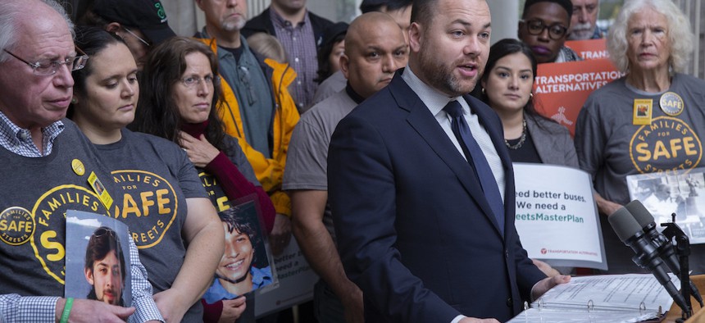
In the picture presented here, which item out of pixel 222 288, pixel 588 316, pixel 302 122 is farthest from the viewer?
pixel 302 122

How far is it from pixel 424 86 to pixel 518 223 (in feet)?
5.29

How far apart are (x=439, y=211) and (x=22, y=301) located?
1374 millimetres

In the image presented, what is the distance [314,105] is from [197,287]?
1.99 m

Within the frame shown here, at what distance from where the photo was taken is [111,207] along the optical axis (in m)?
3.19

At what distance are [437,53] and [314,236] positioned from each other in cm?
151

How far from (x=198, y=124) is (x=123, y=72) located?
2.50 feet

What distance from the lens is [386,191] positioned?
123 inches

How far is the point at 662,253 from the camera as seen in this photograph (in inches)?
109

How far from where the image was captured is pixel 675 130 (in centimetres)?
532

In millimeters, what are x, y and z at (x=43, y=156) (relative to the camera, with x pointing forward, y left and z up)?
(2941, 985, 14)

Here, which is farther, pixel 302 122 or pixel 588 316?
pixel 302 122

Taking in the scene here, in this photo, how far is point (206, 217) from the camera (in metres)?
3.71

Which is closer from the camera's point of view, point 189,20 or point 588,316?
point 588,316

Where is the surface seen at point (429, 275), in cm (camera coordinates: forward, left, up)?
(322, -27, -40)

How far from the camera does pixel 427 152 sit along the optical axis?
3.20 m

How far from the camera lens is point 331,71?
624 cm

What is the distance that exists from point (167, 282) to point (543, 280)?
54.6 inches

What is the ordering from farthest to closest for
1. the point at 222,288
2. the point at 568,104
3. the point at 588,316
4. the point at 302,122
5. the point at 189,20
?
the point at 189,20 → the point at 568,104 → the point at 302,122 → the point at 222,288 → the point at 588,316

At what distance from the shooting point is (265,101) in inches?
210

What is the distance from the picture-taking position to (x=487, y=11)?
132 inches

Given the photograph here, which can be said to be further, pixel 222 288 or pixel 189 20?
pixel 189 20

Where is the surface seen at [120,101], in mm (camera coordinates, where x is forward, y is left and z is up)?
(3633, 914, 237)
